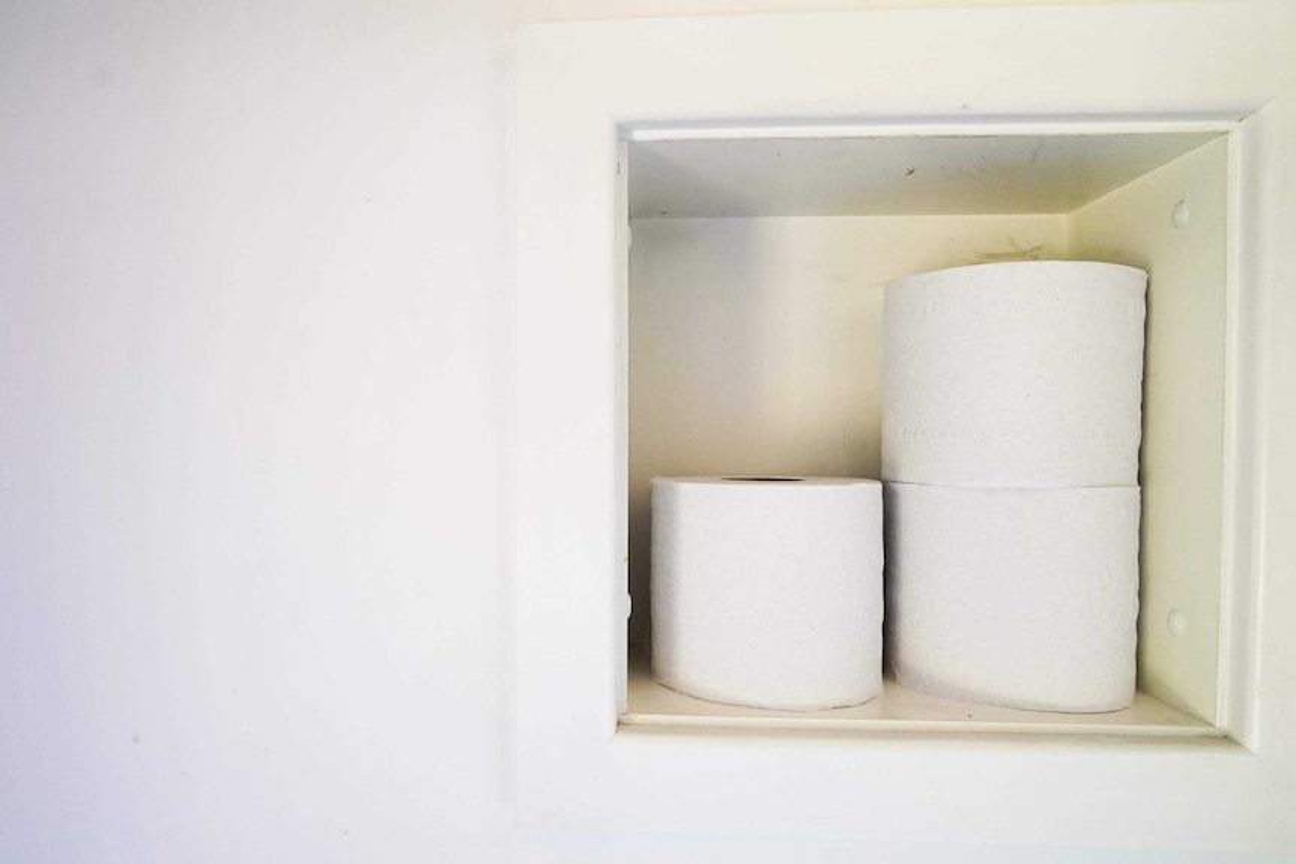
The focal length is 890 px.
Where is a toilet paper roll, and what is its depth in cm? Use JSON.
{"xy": [1015, 376], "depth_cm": 38.5}
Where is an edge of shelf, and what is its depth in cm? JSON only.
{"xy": [899, 715], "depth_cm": 38.9}
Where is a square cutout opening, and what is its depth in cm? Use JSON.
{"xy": [811, 352], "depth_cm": 47.9}
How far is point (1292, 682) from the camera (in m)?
0.360
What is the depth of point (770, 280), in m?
0.478
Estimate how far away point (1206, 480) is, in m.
0.379
